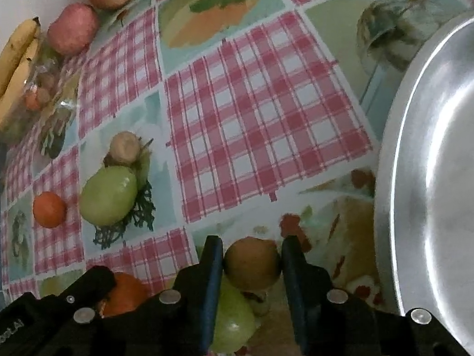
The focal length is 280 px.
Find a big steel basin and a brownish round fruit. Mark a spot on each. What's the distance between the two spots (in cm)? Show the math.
Big steel basin: pixel (433, 114), depth ≈ 11.6 cm
Brownish round fruit: pixel (251, 262), depth ≈ 11.7 cm
Offset across the image ≈ 11.3 cm
Depth offset = 11.7 - 11.6 = 0.1 cm
Total distance = sqrt(offset across the image^2 + depth offset^2) = sqrt(11.3^2 + 0.1^2) = 11.3 cm
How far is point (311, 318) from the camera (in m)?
0.071
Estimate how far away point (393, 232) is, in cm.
9.7
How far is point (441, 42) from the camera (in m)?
0.102
